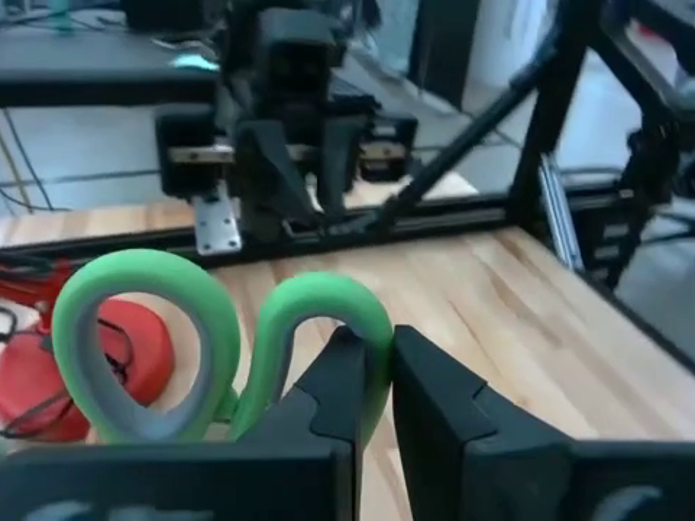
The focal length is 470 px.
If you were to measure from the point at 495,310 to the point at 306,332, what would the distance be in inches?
8.48

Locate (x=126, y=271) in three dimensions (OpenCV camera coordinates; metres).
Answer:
(-0.046, 0.002, 0.096)

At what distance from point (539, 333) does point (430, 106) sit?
3.281 meters

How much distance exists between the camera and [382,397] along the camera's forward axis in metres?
0.094

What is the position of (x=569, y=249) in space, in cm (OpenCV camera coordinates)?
(28.7, -1.4, 61.2)

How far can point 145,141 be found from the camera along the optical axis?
2.568m

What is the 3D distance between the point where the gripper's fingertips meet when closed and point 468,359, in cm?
38.3

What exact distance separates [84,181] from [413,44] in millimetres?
2462

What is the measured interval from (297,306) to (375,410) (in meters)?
0.026

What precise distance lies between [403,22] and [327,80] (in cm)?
351.6

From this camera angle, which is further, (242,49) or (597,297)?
(597,297)

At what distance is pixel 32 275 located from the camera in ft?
1.196

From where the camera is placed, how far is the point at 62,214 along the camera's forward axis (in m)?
0.621

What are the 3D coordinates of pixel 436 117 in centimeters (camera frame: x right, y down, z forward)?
(62.0, -99.6, 329.9)

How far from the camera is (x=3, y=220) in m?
0.603

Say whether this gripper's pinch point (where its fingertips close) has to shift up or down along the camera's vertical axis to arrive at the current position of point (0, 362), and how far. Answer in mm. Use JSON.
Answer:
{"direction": "down", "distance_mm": 69}

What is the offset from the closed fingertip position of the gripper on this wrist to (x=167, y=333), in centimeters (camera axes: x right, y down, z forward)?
(-17.8, 5.0, 32.9)

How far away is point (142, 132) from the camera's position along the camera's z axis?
2.665 m

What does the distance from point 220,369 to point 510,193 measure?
0.633 m

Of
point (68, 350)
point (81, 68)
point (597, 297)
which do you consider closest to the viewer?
point (68, 350)

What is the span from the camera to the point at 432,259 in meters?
0.604

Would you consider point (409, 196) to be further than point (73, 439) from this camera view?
Yes

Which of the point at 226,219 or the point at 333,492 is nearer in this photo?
the point at 333,492

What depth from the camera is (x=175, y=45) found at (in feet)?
2.652

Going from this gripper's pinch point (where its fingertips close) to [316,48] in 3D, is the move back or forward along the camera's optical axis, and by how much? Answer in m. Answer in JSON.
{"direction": "forward", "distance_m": 0.191}

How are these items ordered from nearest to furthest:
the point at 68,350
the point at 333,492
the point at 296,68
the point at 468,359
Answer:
the point at 333,492
the point at 68,350
the point at 296,68
the point at 468,359

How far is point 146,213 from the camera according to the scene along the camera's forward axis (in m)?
0.639
